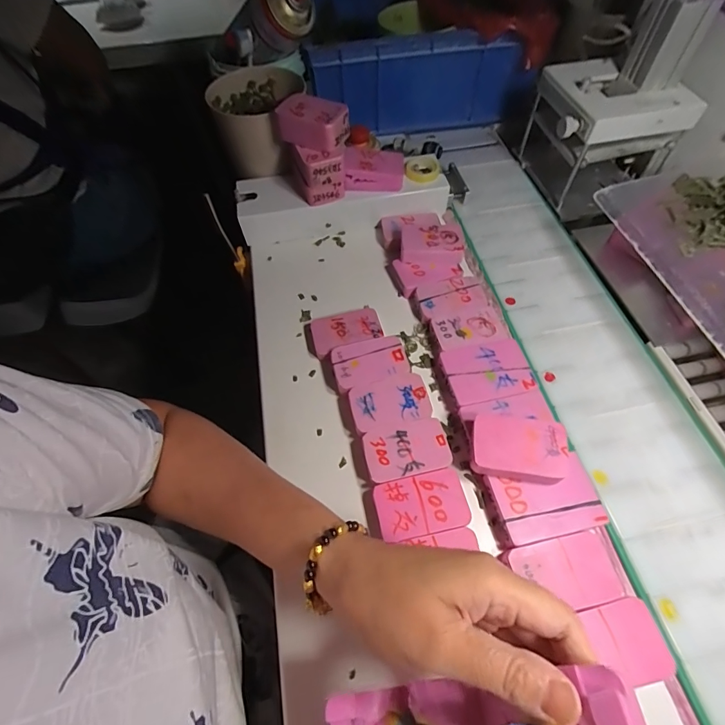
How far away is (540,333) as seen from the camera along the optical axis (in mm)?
403

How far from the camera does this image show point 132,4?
895 mm

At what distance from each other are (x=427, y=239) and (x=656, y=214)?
211 mm

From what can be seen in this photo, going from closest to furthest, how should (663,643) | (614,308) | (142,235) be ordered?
(663,643) < (614,308) < (142,235)

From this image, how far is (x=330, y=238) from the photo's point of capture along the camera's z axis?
49.8cm

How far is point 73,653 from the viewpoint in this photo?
16.8 centimetres

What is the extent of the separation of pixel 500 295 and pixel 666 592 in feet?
0.952

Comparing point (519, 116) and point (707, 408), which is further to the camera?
point (519, 116)

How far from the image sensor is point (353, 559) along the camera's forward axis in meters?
0.208

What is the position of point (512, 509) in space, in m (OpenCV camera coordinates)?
(0.116, 0.114, 0.306)

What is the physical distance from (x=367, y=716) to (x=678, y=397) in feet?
1.195

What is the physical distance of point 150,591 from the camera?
21.1cm

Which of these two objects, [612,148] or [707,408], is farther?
[612,148]

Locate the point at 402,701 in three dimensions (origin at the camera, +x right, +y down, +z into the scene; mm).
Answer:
(22, 181, 211)

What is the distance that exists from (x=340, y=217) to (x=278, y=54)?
224mm

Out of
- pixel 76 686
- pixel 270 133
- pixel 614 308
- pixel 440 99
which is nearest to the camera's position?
pixel 76 686

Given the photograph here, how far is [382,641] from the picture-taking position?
0.179 meters

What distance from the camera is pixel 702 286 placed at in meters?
0.312

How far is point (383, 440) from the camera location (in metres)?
0.338

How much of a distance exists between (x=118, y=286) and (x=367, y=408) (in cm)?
75.1

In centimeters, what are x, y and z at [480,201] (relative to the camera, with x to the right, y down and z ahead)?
(15.3, -21.0, 51.4)

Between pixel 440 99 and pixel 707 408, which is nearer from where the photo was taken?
pixel 707 408

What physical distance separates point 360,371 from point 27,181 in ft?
2.504
